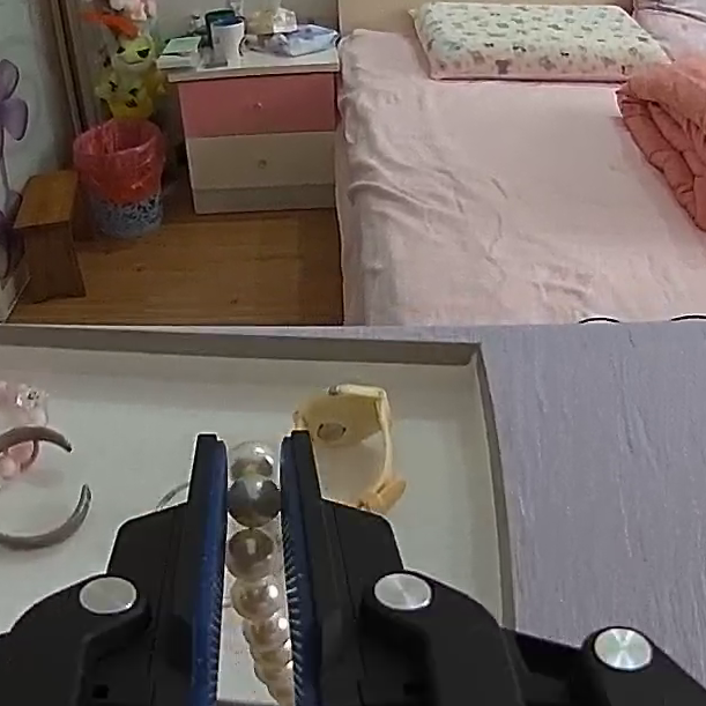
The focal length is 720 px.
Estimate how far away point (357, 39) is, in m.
1.97
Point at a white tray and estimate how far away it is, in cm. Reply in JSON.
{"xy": [136, 400], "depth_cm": 39.4}
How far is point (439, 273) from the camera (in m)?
1.01
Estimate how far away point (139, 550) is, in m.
0.08
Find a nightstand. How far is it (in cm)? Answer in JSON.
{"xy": [258, 123], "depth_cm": 196.8}
